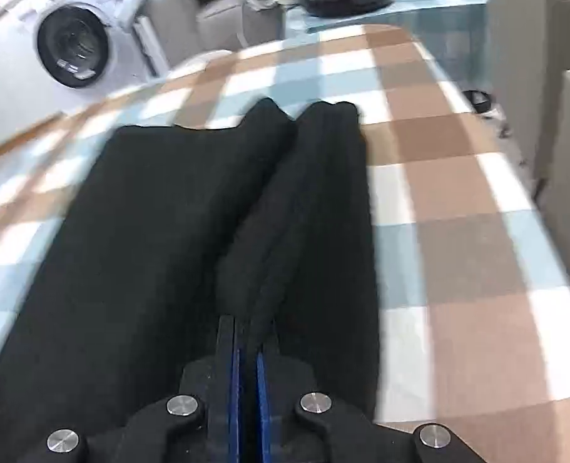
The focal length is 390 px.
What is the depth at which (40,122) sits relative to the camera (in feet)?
6.866

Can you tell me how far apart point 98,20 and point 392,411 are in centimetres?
201.2

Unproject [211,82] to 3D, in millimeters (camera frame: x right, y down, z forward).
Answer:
(-104, -219, 522)

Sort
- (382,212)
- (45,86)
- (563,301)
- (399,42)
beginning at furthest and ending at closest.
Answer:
(45,86)
(399,42)
(382,212)
(563,301)

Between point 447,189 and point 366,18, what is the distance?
2.581 ft

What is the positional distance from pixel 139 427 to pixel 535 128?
81.5 centimetres

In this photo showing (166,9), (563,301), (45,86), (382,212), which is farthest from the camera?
(45,86)

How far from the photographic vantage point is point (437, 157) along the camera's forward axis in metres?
0.289

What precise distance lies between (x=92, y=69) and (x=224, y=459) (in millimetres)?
2158

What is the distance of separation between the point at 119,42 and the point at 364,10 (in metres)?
1.387

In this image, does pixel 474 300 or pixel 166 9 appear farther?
pixel 166 9

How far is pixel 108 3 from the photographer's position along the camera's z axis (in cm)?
152.1

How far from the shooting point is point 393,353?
0.629ft

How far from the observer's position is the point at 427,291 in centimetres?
21.2

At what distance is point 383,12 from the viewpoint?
84.2cm

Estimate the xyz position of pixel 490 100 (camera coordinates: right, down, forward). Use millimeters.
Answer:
(648, -401, 1020)

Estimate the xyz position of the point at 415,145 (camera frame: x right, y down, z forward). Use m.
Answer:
(0.112, -0.072, 0.305)

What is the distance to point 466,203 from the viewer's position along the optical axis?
0.249 metres

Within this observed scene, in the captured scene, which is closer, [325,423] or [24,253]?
[325,423]

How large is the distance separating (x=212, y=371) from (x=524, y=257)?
0.205 metres

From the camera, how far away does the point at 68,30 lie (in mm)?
1610

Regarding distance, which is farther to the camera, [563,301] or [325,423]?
[563,301]

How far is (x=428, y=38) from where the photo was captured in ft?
2.892
